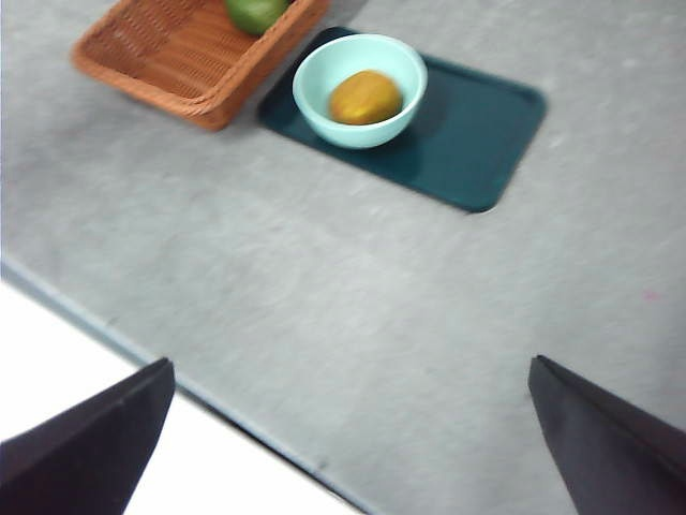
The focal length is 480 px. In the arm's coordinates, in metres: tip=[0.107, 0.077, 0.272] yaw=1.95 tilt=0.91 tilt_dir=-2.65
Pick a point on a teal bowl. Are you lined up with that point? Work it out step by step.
Teal bowl: at (359, 138)
Where the gripper would land if lowered straight down: (400, 482)
Error right in the picture ≈ -0.023 m
Error up in the picture ≈ 0.284 m
Picture right, in the arm's axes = (cos(yaw), sin(yaw)) = (cos(1.95), sin(1.95)) = (-0.370, 0.929)
Picture up, in the arm's axes = (-sin(yaw), cos(yaw)) = (-0.929, -0.370)
Move = error right × picture right + error up × picture up = -0.023 × (-0.370, 0.929) + 0.284 × (-0.929, -0.370) = (-0.255, -0.126) m
New position = tip + move = (0.107, 0.077) + (-0.255, -0.126) = (-0.148, -0.049) m
Distance to move = √((-0.255)² + (-0.126)²) = 0.284 m
Lined up (within 0.02 m)? 0.284 ≥ 0.02, so no
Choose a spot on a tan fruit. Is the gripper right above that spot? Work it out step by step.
Tan fruit: at (364, 97)
Where the gripper would land if lowered straight down: (400, 482)
Error right in the picture ≈ -0.016 m
Error up in the picture ≈ 0.322 m
Picture right, in the arm's axes = (cos(yaw), sin(yaw)) = (cos(1.95), sin(1.95)) = (-0.370, 0.929)
Picture up, in the arm's axes = (-sin(yaw), cos(yaw)) = (-0.929, -0.370)
Move = error right × picture right + error up × picture up = -0.016 × (-0.370, 0.929) + 0.322 × (-0.929, -0.370) = (-0.293, -0.134) m
New position = tip + move = (0.107, 0.077) + (-0.293, -0.134) = (-0.186, -0.057) m
Distance to move = √((-0.293)² + (-0.134)²) = 0.322 m
Lined up (within 0.02 m)? 0.322 ≥ 0.02, so no
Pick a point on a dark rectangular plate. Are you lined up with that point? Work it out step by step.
Dark rectangular plate: at (477, 129)
Where the gripper would land if lowered straight down: (400, 482)
Error right in the picture ≈ 0.090 m
Error up in the picture ≈ 0.315 m
Picture right, in the arm's axes = (cos(yaw), sin(yaw)) = (cos(1.95), sin(1.95)) = (-0.370, 0.929)
Picture up, in the arm's axes = (-sin(yaw), cos(yaw)) = (-0.929, -0.370)
Move = error right × picture right + error up × picture up = 0.090 × (-0.370, 0.929) + 0.315 × (-0.929, -0.370) = (-0.326, -0.033) m
New position = tip + move = (0.107, 0.077) + (-0.326, -0.033) = (-0.219, 0.044) m
Distance to move = √((-0.326)² + (-0.033)²) = 0.328 m
Lined up (within 0.02 m)? 0.328 ≥ 0.02, so no
